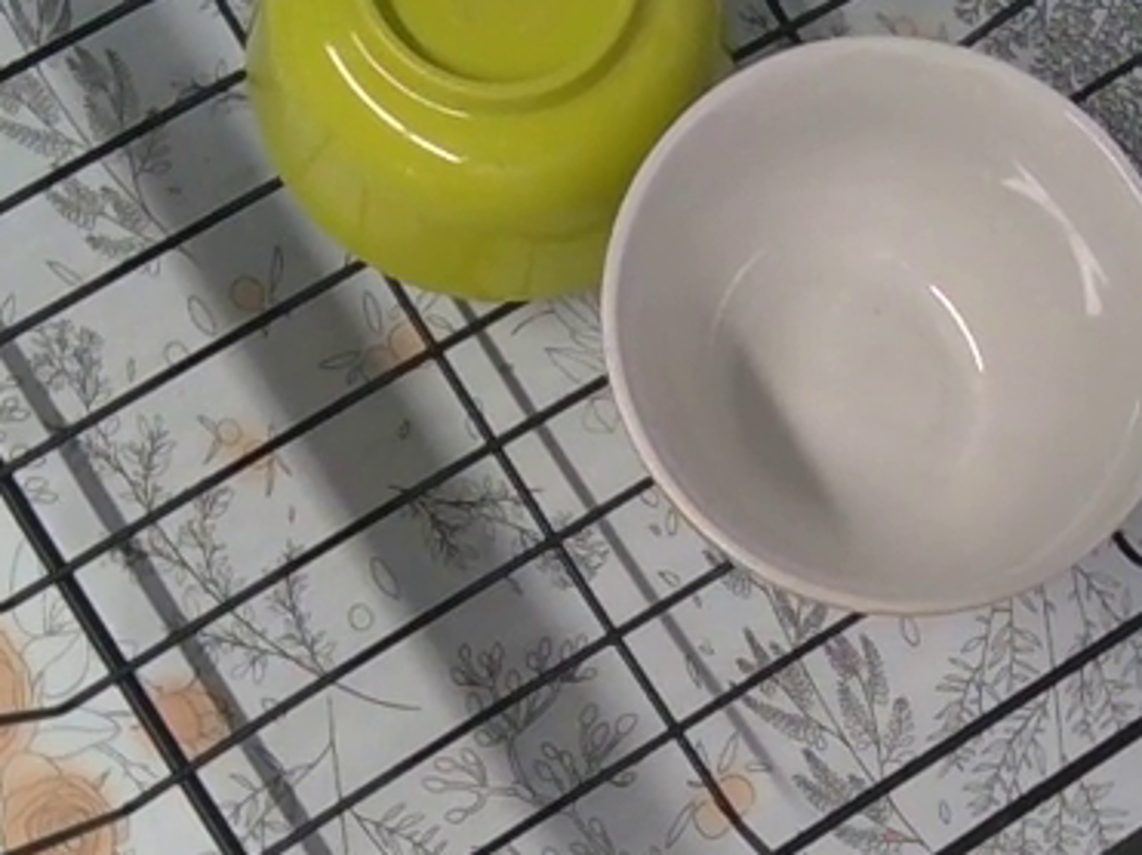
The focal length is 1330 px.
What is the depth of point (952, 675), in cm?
34.2
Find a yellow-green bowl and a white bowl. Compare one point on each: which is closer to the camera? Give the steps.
Yellow-green bowl: pixel (484, 50), depth ≈ 26.7 cm
White bowl: pixel (894, 312), depth ≈ 30.9 cm
Compare the depths: 26.7 < 30.9
Answer: yellow-green bowl
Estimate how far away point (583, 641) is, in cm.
33.2
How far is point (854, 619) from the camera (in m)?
0.339
